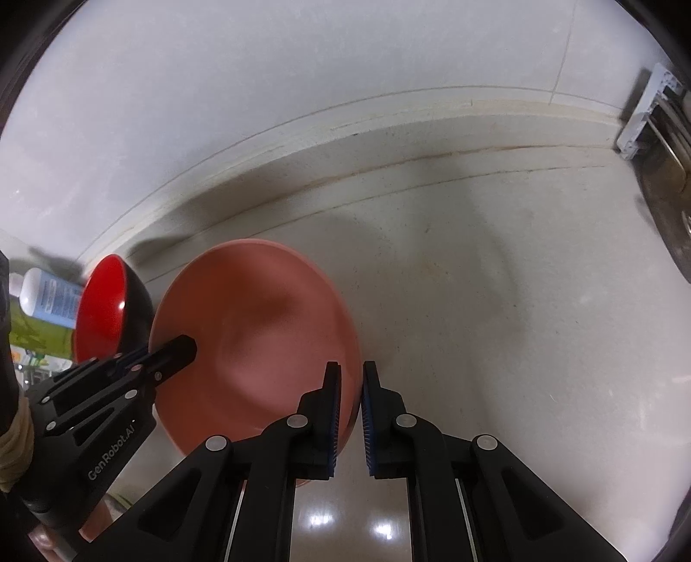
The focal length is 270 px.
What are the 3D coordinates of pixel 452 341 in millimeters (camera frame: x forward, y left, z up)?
(155, -64, -27)

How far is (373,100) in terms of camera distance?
0.492 feet

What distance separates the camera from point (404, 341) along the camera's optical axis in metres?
0.161

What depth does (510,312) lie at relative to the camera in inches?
5.98

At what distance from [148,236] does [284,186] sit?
0.147m

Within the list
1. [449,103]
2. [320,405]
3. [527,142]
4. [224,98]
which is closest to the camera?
[320,405]

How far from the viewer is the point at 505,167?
0.595ft

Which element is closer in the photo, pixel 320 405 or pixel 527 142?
pixel 320 405

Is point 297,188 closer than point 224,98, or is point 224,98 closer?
point 224,98

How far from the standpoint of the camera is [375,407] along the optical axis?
8.3cm

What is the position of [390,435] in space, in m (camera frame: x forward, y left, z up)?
(0.072, -0.012, -0.042)

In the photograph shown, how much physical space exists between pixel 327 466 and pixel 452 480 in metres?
0.034

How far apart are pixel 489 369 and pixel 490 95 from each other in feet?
0.675

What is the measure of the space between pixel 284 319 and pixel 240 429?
0.242 feet

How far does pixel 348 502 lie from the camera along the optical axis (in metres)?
0.136

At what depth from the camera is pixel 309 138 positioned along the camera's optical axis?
166mm

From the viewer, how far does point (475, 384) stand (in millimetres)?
145
